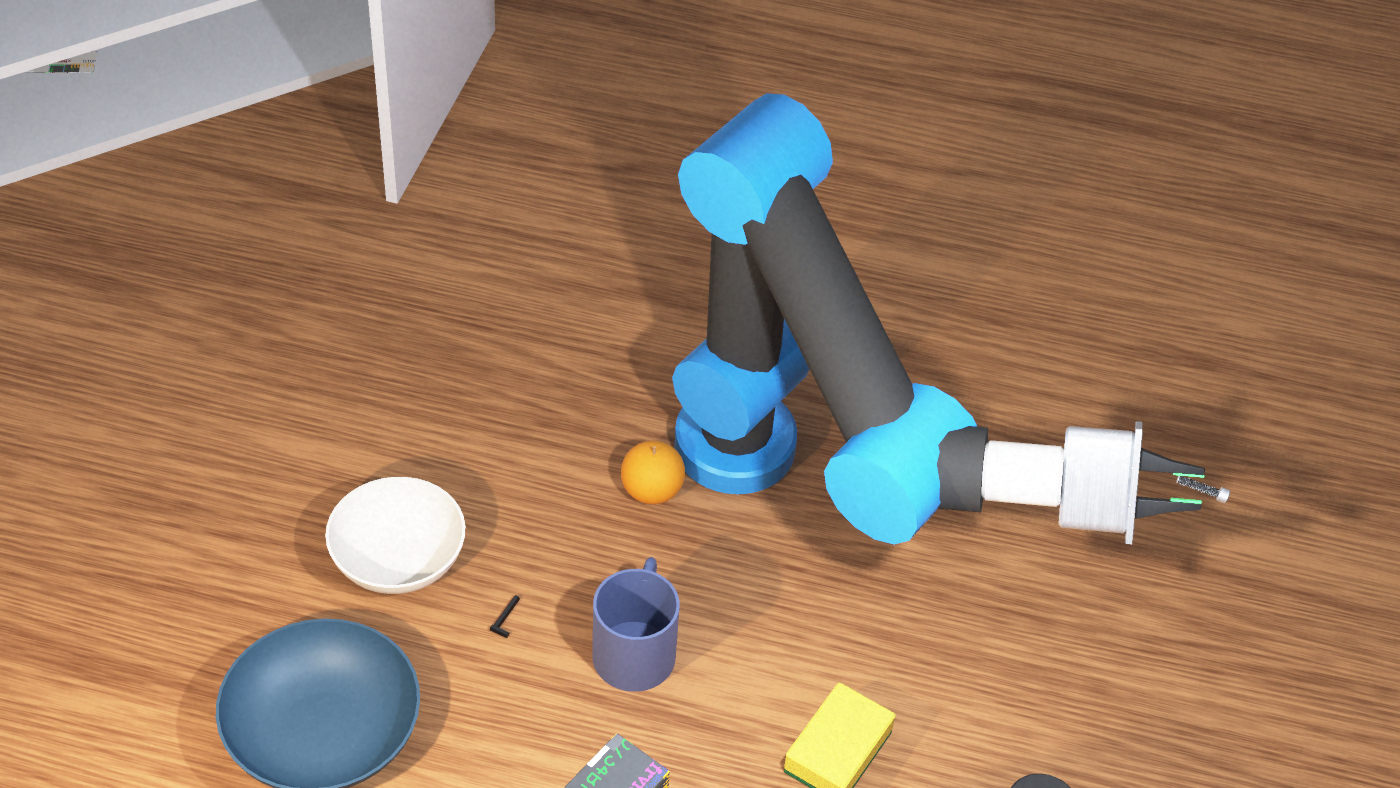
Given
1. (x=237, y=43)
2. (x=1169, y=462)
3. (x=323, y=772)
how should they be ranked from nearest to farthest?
(x=1169, y=462) < (x=323, y=772) < (x=237, y=43)

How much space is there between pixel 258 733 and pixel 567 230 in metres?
0.738

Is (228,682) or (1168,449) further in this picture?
(1168,449)

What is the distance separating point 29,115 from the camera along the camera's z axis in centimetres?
245.2

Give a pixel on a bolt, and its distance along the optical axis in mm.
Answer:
[1219, 493], 1761 mm

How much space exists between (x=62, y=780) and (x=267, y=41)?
1040 millimetres

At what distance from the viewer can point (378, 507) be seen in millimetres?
2090

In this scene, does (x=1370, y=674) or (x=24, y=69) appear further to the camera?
(x=24, y=69)

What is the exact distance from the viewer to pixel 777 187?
184.2cm

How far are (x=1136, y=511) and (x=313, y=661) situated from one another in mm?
788

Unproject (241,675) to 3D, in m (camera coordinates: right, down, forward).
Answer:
(-0.432, 0.265, 1.938)

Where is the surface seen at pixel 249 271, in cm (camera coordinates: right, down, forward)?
(-50.9, -13.8, 232.5)

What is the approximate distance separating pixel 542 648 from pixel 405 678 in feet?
0.470

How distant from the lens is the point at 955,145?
2524 millimetres

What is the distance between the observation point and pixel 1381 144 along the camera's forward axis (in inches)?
100.98

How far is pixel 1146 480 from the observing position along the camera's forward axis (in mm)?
2191

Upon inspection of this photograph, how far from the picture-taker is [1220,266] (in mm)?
2409

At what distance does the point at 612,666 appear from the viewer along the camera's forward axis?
196.3 cm
